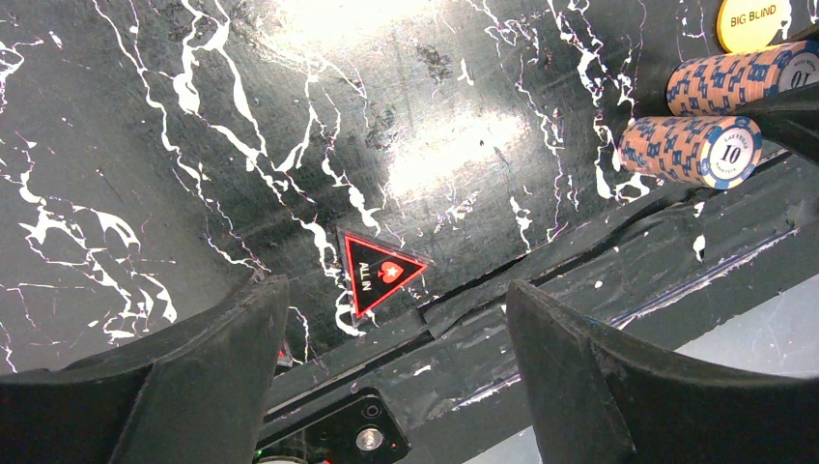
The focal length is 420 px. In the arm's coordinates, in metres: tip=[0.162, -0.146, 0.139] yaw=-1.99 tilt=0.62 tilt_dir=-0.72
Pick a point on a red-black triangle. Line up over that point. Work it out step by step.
Red-black triangle: pixel (382, 268)
Where the gripper would land: (358, 209)
Gap right in the image: about 0.014 m
Gap up in the image: about -0.040 m
Image right, in the arm's axes = (cos(yaw), sin(yaw)) = (cos(-1.99), sin(-1.99)) = (-0.407, -0.913)
Image up, in the arm's axes = (-sin(yaw), cos(yaw)) = (0.913, -0.407)
Move = gap right * image right + gap up * image up = 0.014 * (-0.407, -0.913) + (-0.040) * (0.913, -0.407) = (-0.042, 0.003) m
New position = tip + move = (0.162, -0.146) + (-0.042, 0.003) = (0.120, -0.143) m
Length of the move = sqrt((-0.042)^2 + 0.003^2) = 0.042 m
Lined up already (within 0.02 m)? 0.042 >= 0.02, so no
